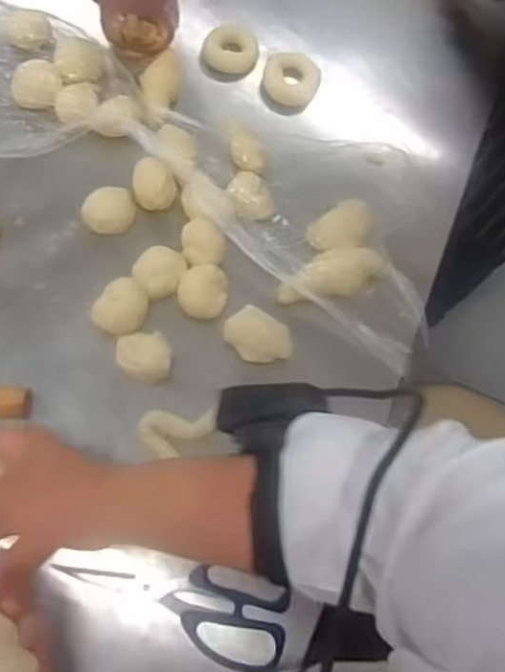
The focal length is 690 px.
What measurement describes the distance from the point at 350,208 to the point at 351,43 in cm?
22.8

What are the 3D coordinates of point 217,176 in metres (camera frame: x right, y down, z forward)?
(-0.035, -0.158, 0.664)

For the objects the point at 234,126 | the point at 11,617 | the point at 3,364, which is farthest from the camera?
the point at 234,126

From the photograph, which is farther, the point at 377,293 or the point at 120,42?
the point at 120,42

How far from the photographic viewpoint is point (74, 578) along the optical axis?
22.43 inches

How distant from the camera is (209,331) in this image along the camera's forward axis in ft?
2.15

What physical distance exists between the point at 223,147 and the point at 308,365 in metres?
0.23

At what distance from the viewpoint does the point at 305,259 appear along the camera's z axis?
65.1cm

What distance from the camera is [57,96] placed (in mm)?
670

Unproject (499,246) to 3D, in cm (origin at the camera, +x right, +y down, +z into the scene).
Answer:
(37.4, -14.1, 106.8)

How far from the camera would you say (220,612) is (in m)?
0.58

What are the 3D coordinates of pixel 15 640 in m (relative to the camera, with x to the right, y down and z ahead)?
(-0.147, 0.186, 0.452)

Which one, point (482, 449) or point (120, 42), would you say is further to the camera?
point (120, 42)

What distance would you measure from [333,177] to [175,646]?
17.29 inches

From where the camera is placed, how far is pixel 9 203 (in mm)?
661

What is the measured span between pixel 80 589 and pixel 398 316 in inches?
13.91

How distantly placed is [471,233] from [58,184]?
621 millimetres

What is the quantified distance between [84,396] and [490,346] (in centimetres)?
104.6

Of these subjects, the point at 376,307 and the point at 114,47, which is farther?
the point at 114,47

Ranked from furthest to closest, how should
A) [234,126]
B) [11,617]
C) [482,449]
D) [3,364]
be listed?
[234,126]
[3,364]
[11,617]
[482,449]

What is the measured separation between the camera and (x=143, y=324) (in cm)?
63.9

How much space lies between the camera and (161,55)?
0.71 m

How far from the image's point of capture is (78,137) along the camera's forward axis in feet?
2.19
